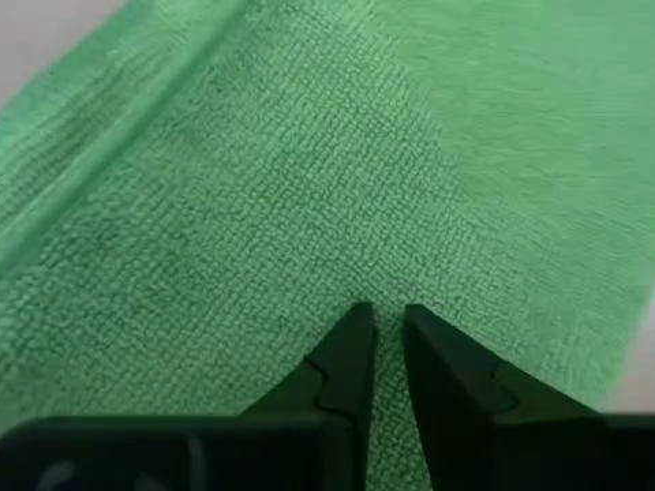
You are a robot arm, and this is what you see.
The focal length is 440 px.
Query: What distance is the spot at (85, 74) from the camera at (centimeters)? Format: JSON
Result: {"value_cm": 8.8}
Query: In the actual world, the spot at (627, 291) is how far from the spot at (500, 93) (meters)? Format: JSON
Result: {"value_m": 0.061}
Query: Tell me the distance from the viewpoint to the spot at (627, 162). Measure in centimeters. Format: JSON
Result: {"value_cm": 11.4}
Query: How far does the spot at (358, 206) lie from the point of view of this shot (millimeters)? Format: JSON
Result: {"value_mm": 98}
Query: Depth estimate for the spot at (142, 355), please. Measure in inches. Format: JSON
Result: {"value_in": 3.4}
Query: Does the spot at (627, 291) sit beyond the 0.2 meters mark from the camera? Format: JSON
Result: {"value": false}
